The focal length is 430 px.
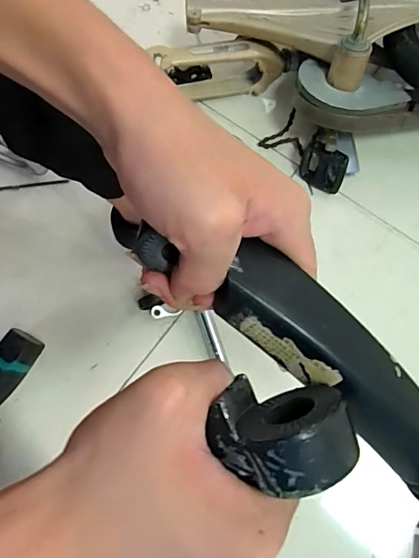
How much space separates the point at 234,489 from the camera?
0.536 feet

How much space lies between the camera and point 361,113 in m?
0.57

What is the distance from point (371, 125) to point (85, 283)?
19.43 inches

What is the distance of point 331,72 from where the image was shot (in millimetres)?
585

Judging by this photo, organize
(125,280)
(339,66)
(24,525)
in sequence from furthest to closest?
(125,280)
(339,66)
(24,525)

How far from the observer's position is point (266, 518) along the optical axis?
0.533 ft

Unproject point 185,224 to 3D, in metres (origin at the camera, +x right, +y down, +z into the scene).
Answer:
(-0.008, -0.019, 0.149)

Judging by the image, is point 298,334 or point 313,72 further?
point 313,72

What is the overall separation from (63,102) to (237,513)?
0.17 metres

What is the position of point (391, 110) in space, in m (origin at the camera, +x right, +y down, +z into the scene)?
(0.269, -0.248, 0.599)

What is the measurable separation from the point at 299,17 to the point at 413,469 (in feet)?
2.10

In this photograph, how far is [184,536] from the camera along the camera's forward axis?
0.16 meters

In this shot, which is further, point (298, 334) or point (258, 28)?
point (258, 28)

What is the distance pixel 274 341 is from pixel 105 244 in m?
0.56

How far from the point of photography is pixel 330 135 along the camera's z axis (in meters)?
0.61

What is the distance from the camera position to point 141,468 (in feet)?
0.53

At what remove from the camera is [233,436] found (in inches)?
6.59

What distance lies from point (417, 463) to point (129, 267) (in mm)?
546

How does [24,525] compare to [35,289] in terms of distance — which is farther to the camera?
[35,289]

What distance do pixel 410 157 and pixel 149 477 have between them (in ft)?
2.27

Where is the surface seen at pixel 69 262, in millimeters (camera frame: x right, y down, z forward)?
(-221, -30, 709)

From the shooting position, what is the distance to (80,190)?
727mm

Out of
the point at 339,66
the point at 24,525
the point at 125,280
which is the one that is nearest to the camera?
the point at 24,525
